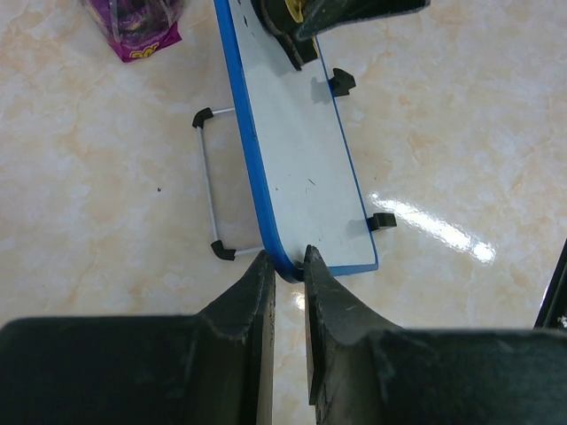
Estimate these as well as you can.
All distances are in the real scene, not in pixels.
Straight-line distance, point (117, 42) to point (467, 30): 389 millimeters.
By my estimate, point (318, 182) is 210 millimeters from the camera.
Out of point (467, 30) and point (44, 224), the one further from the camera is point (467, 30).
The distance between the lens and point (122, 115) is 362 millimeters.
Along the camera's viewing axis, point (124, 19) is 337 millimeters out.
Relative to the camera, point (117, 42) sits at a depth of 354 millimeters.
